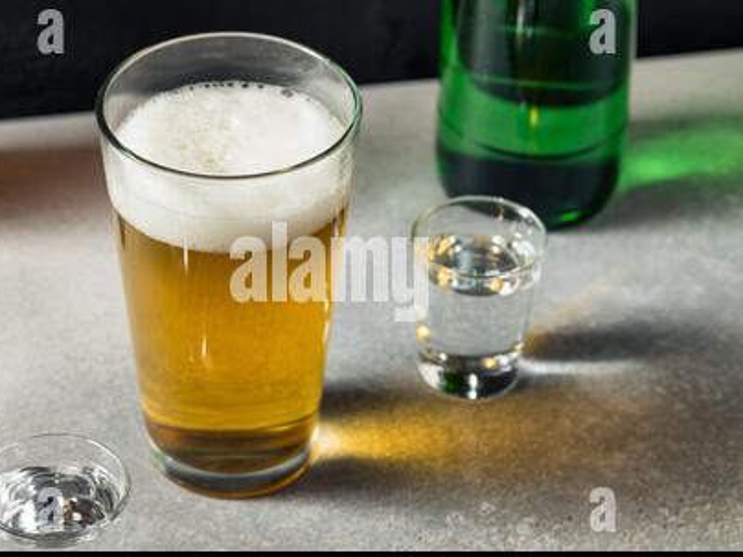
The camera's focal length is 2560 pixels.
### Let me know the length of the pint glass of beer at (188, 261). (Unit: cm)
15.3 centimetres.

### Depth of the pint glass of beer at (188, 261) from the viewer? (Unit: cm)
82.4 centimetres.

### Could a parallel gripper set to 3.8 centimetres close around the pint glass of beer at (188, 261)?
Nope.

